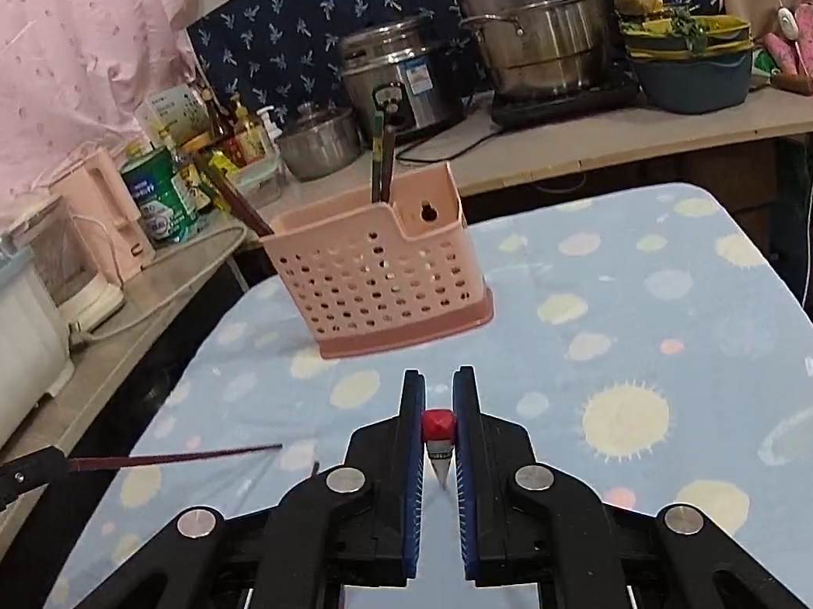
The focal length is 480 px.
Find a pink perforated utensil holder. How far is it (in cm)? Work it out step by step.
Position in the image: (379, 276)
Edge pixels: (351, 191), (401, 346)
Size in pixels = √((401 - 351)² + (346 - 191)²) = 163 px
Physical size ≈ 15.8 cm
Distance = focal length · physical size / size in pixels = 480 · 15.8 / 163 = 46.5 cm
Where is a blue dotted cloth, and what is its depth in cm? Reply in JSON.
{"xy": [660, 367], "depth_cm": 32.8}
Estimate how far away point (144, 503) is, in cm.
36.0
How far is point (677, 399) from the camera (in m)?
0.298
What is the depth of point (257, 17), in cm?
114.1
